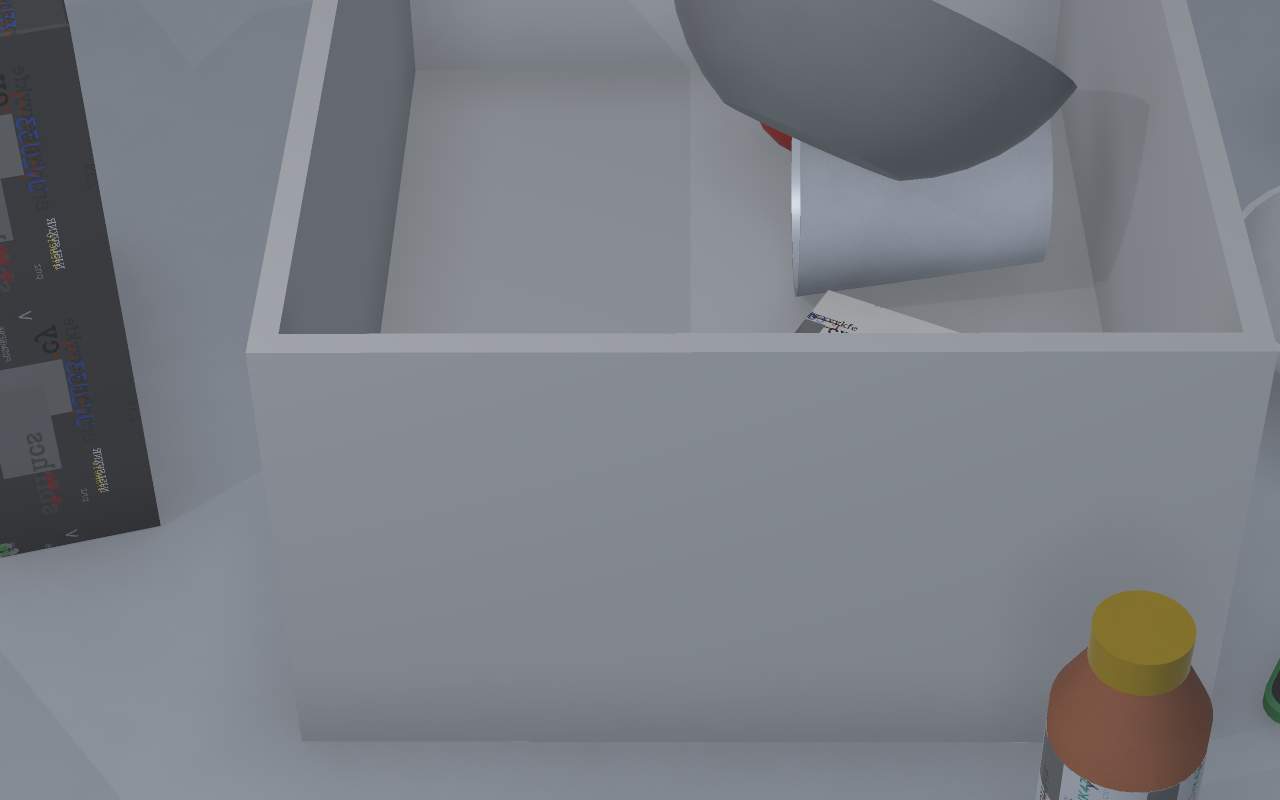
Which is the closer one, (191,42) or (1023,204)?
(1023,204)

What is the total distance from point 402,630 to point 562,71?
39.5 centimetres

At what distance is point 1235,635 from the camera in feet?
3.007

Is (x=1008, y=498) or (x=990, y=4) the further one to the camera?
(x=990, y=4)

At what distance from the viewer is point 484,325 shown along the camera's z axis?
3.422 feet

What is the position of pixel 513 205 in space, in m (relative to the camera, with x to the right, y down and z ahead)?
(-0.053, -0.081, 1.102)

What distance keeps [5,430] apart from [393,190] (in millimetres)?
230

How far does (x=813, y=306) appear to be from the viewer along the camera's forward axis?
1049 millimetres

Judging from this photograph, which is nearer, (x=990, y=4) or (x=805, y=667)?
(x=805, y=667)

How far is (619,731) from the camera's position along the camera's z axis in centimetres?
88.0

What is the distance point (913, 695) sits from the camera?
0.867 metres

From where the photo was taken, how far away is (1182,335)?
30.46 inches

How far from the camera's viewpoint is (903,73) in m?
0.877

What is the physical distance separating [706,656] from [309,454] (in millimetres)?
149

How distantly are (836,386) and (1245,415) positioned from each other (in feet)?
0.400

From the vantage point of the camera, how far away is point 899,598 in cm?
83.7

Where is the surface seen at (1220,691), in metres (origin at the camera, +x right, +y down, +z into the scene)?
(0.196, 0.099, 0.897)
